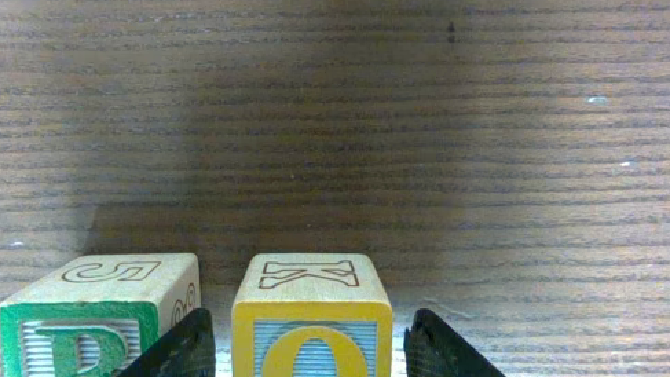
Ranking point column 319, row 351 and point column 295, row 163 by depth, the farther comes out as point column 295, row 163.
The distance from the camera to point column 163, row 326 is 3.2 inches.
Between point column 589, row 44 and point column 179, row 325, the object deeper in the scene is point column 589, row 44.
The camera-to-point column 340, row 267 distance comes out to 3.9 inches.
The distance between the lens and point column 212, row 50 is 4.0 inches.
